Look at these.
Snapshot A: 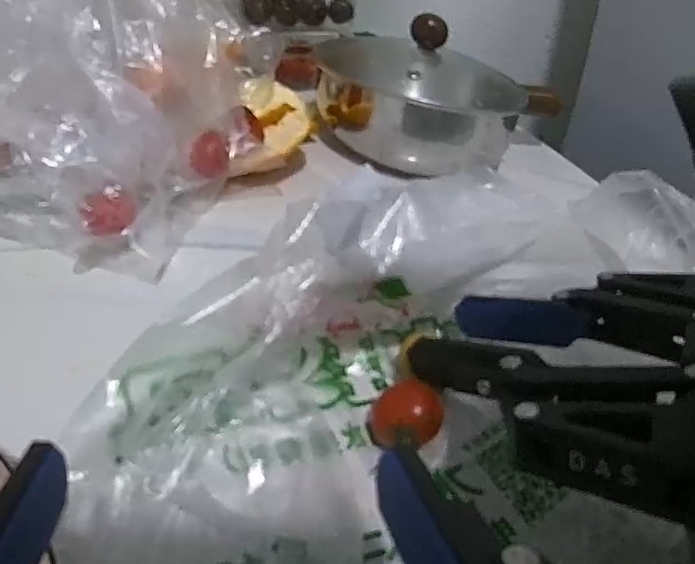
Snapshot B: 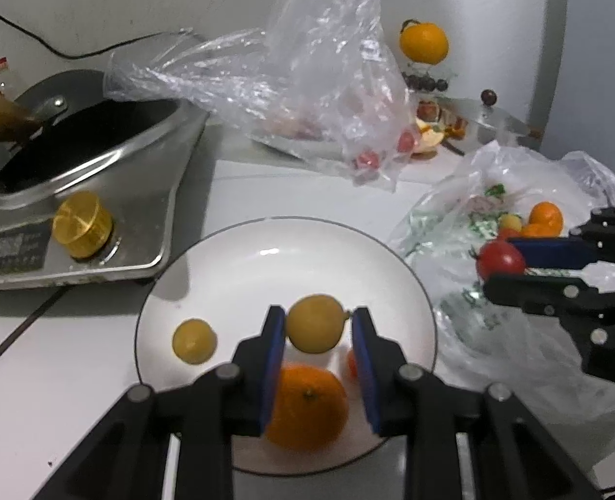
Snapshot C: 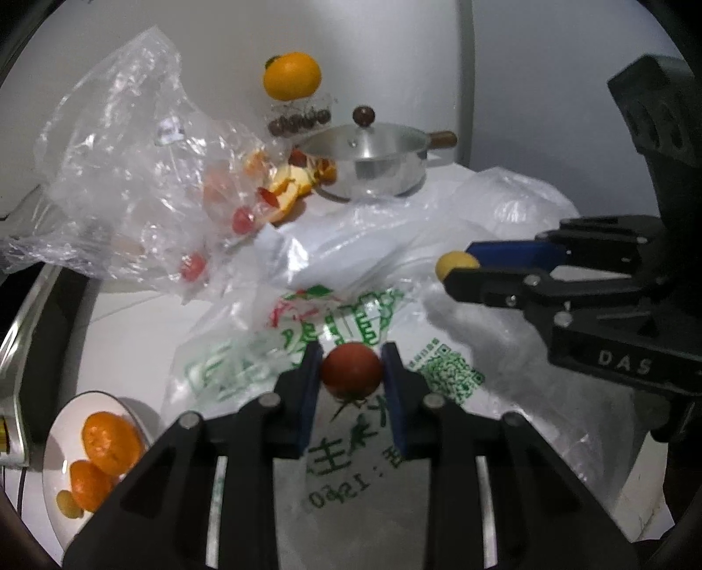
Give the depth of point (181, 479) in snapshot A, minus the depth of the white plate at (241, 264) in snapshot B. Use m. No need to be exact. -0.05 metres
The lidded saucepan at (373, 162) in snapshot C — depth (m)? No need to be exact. 0.27 metres
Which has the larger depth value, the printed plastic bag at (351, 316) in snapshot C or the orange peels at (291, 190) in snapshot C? the orange peels
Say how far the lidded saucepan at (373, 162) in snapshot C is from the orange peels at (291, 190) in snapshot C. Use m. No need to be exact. 0.10 metres
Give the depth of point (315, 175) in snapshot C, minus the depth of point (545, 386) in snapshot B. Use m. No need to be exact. 0.17 metres
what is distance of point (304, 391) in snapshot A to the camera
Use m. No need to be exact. 0.21 metres
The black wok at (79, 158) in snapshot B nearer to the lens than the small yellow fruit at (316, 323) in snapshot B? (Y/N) N
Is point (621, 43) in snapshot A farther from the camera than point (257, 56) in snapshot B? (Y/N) Y
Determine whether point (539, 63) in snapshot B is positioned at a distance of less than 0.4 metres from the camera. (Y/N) N
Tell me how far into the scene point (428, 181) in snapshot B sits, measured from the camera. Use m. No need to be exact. 0.34 metres
